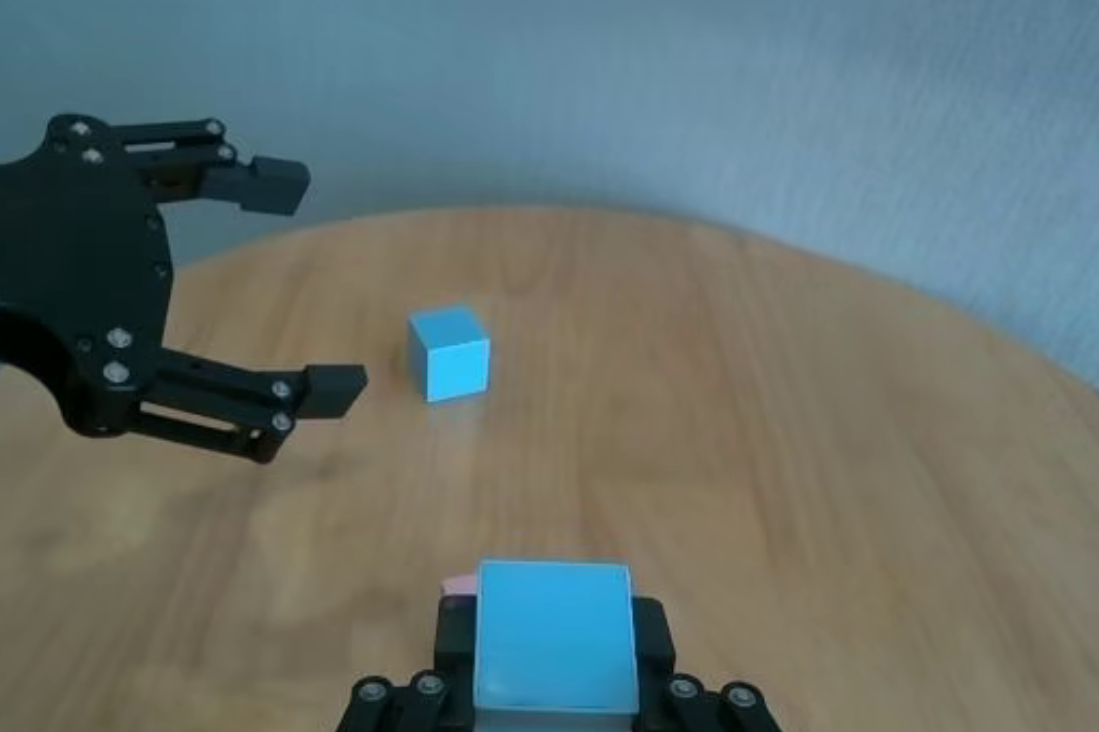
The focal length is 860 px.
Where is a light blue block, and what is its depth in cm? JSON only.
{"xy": [555, 620], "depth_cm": 15.0}
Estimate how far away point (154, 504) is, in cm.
34.2
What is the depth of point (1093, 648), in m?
0.315
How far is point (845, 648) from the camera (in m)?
0.309
